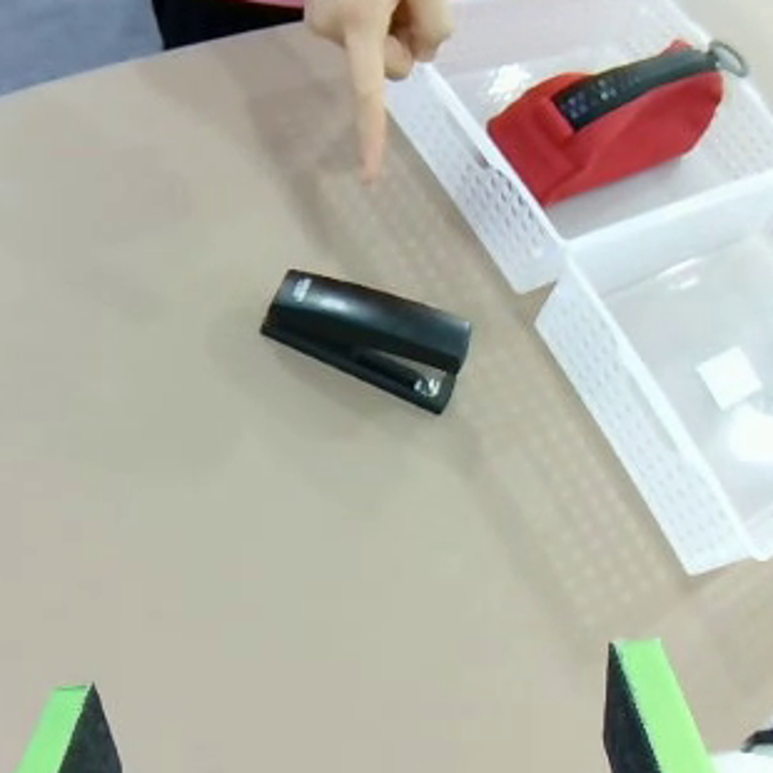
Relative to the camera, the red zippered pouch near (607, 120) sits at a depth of 0.538 m.
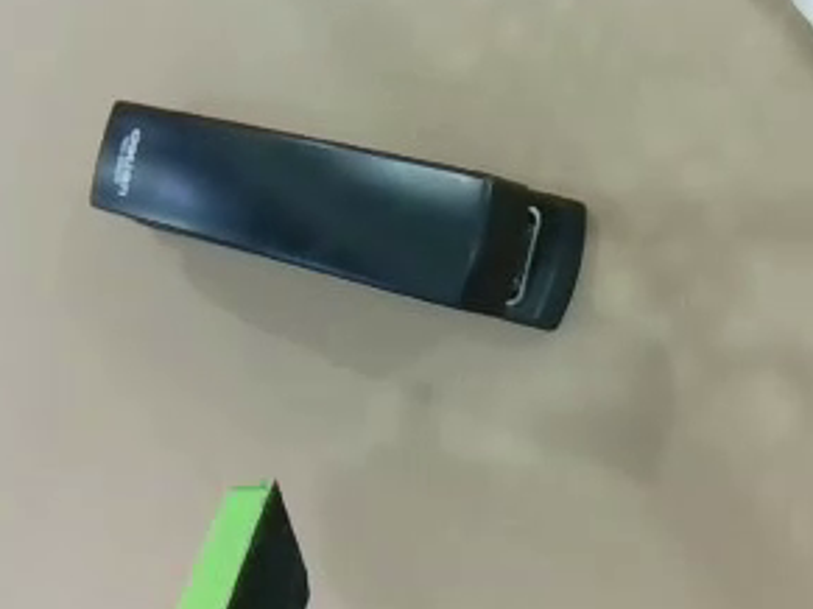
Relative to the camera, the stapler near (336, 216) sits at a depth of 0.208 m.
